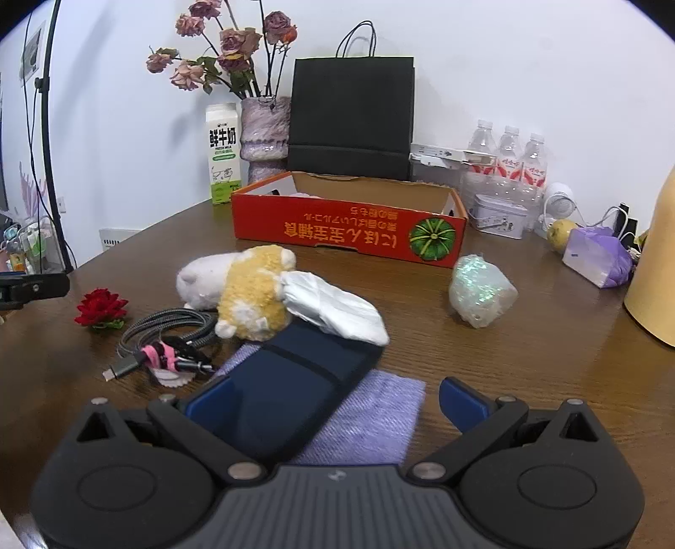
How far from the camera would you say the rose at (100, 307) is? (in cm) Leave out the unit.

23.6

Could you tell me how far apart pixel (466, 509) and the rose at (100, 307) really are? (in cm) Leave out the unit.

31.7

How far away from the viewer does the purple cloth at (371, 422) sit? (in cm) Leave out the unit.

17.7

I need to know which is nearer the camera, the tin at (498, 216) or pixel (93, 379).

pixel (93, 379)

What's the depth to the purple bag at (597, 256)? (in cm) Leave out the unit.

37.4

